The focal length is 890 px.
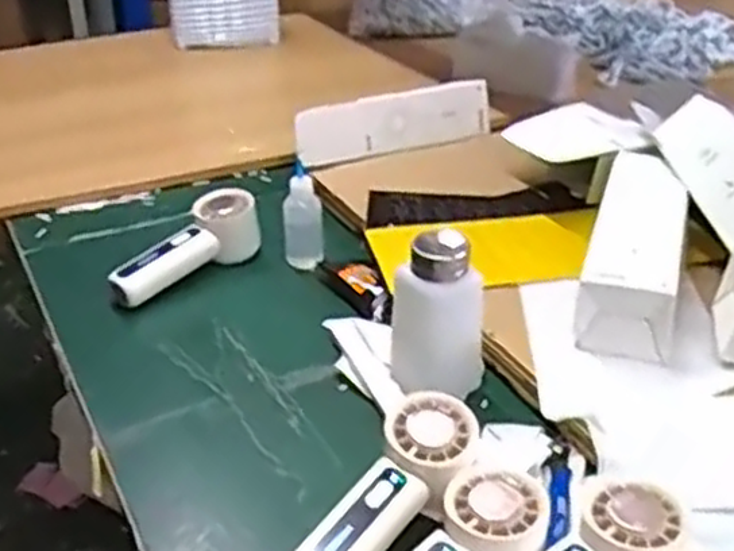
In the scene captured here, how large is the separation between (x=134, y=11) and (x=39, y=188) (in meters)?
1.885

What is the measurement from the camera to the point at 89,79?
1.279 m

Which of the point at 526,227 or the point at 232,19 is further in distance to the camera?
the point at 232,19

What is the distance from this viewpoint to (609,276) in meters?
0.648

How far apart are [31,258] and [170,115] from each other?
1.426ft

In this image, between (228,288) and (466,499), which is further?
(228,288)

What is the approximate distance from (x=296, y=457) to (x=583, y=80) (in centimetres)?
80.5

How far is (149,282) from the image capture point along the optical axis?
0.777 meters

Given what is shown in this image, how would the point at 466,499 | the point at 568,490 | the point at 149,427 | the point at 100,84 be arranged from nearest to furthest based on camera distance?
the point at 466,499
the point at 568,490
the point at 149,427
the point at 100,84

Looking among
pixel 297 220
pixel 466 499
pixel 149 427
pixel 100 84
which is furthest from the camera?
pixel 100 84

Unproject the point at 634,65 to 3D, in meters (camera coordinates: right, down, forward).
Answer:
(0.364, -0.286, 1.240)

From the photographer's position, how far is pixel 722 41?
1.318m

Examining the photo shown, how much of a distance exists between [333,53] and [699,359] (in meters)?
0.930

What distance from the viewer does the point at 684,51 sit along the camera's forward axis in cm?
125.2

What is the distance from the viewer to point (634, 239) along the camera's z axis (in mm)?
679

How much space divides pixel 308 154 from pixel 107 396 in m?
0.380

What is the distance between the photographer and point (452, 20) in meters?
1.427

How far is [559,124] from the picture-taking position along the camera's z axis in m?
0.938

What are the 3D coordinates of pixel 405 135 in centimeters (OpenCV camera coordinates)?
(4.4, -16.0, 103.1)

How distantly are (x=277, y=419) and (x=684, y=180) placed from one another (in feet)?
1.344

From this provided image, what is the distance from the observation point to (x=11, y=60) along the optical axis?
1.325 m

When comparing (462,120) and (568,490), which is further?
(462,120)

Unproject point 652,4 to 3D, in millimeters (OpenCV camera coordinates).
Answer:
(439, -417, 1403)
